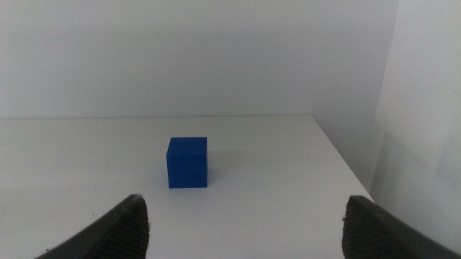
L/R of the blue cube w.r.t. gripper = left
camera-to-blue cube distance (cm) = 41
